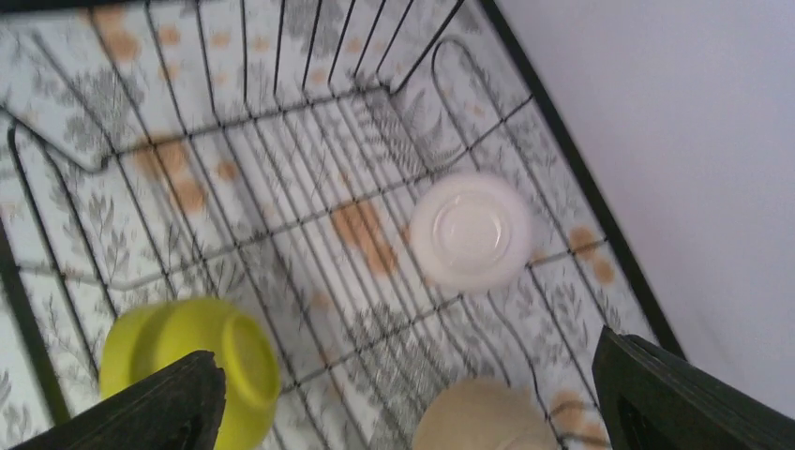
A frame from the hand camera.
[request] Suppose a sheet of paper hides the photo's left half. Would most of the yellow-green bowl @ 186,328 be hidden?
[reply] yes
[request] As a diptych made by cutting this image in two, which panel shows the part of the yellow-green bowl @ 186,328, left or right?
[reply] left
